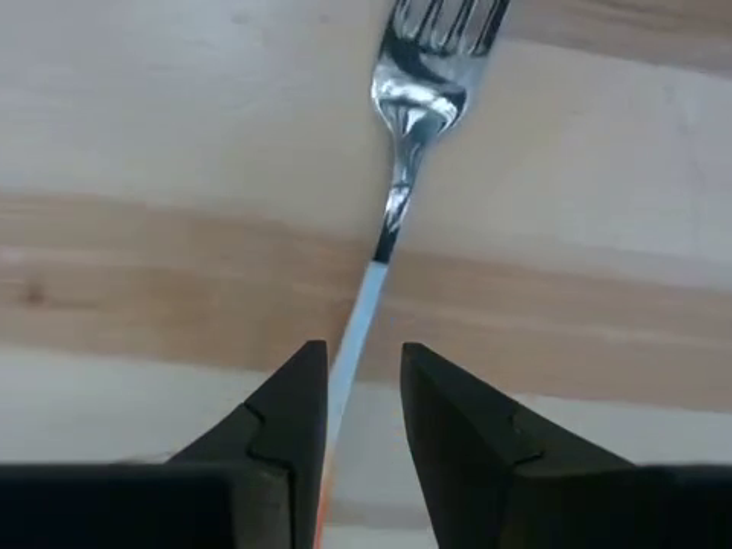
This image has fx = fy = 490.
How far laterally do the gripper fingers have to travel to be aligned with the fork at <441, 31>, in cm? 1.7 right
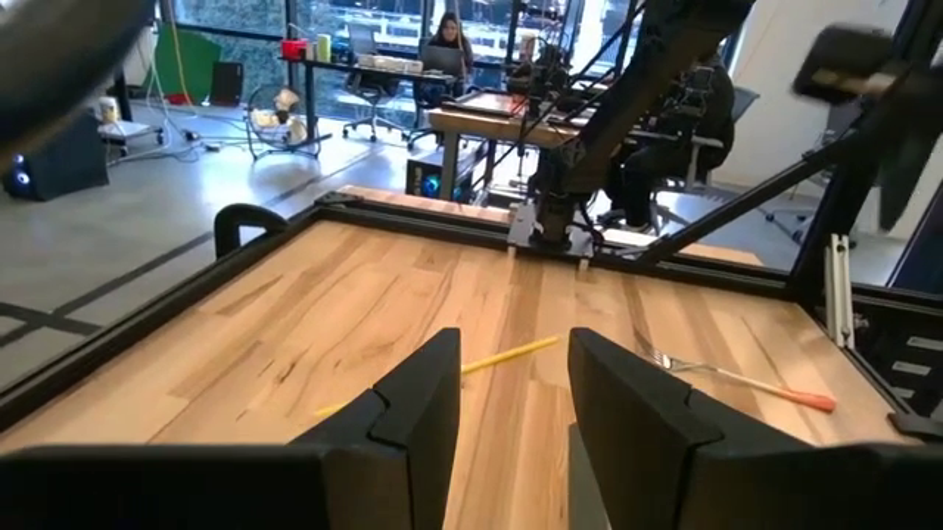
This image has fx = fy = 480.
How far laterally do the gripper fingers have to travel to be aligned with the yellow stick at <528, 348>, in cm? 4.5 right
